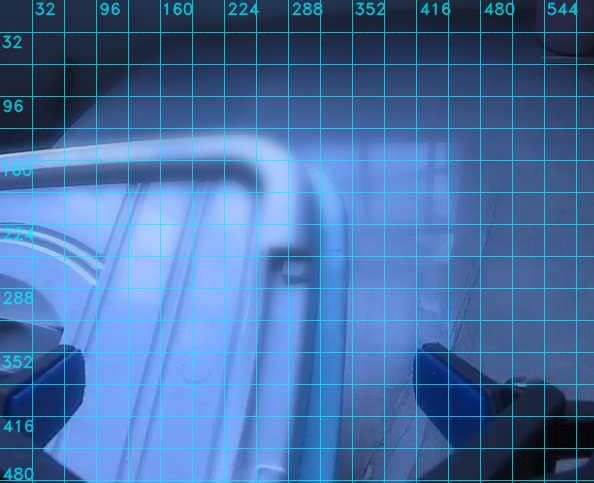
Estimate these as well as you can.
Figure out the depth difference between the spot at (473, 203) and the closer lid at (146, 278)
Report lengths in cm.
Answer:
24.8
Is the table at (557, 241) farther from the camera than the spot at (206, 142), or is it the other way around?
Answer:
table at (557, 241)
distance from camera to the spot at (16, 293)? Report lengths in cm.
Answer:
22.4
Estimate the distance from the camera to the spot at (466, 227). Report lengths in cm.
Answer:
45.0
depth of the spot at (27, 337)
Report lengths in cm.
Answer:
20.8
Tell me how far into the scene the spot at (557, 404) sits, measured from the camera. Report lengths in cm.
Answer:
8.4
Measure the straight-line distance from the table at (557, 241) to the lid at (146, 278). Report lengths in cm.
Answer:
34.6
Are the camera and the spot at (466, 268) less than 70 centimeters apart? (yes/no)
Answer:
yes
